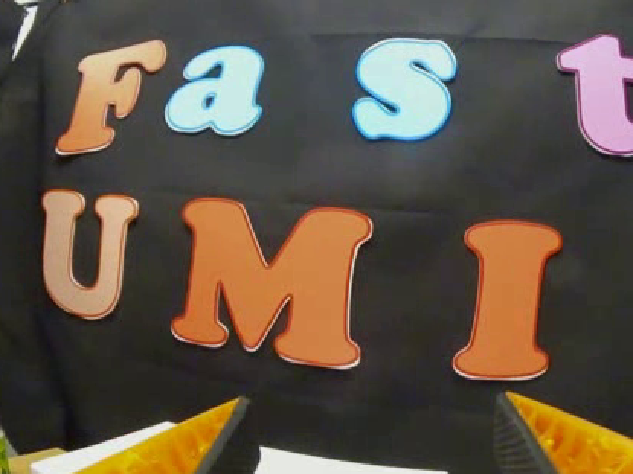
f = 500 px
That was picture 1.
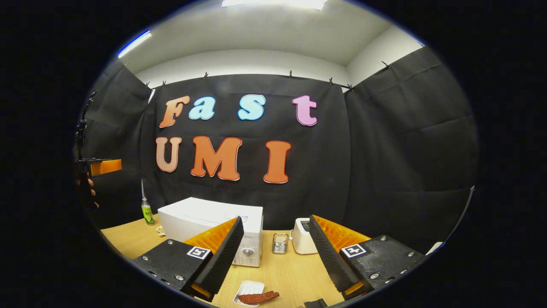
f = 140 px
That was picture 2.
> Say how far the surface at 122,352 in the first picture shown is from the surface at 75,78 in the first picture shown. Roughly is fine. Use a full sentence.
The vector from the surface at 122,352 in the first picture shown to the surface at 75,78 in the first picture shown has a length of 0.68 meters.
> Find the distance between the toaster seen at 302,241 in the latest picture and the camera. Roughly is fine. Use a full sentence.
The range from the camera to the toaster seen at 302,241 in the latest picture is 0.46 meters.
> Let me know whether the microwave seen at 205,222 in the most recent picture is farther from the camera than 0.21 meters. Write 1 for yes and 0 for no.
1
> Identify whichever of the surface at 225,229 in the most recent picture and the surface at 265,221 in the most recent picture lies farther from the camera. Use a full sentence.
Of the surface at 225,229 in the most recent picture and the surface at 265,221 in the most recent picture, the one sitting further away is the surface at 265,221 in the most recent picture.
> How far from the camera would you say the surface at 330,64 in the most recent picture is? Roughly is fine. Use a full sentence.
Judging by eye, the surface at 330,64 in the most recent picture is 1.49 meters from the camera.
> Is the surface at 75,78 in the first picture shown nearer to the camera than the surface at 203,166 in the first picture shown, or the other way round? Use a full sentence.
Between the surface at 203,166 in the first picture shown and the surface at 75,78 in the first picture shown, the lens is nearest to the surface at 203,166 in the first picture shown.
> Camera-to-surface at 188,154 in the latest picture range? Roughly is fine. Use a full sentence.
Looking through the camera, the surface at 188,154 in the latest picture is about 0.75 meters away.
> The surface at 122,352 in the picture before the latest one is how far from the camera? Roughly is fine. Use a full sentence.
Looking through the camera, the surface at 122,352 in the picture before the latest one is about 0.81 meters away.
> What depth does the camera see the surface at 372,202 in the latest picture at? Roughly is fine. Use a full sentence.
Relative to the camera, the surface at 372,202 in the latest picture sits at a depth of 0.61 meters.
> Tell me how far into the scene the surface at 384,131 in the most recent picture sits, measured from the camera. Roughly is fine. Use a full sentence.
From the lens, the surface at 384,131 in the most recent picture is about 0.63 meters away.
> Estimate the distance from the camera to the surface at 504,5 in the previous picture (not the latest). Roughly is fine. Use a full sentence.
The image puts the surface at 504,5 in the previous picture (not the latest) at a depth of 0.76 meters.
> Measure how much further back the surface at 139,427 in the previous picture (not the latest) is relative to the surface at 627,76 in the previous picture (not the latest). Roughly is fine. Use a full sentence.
The surface at 139,427 in the previous picture (not the latest) is more remote from the camera than the surface at 627,76 in the previous picture (not the latest) by 0.11 meters.
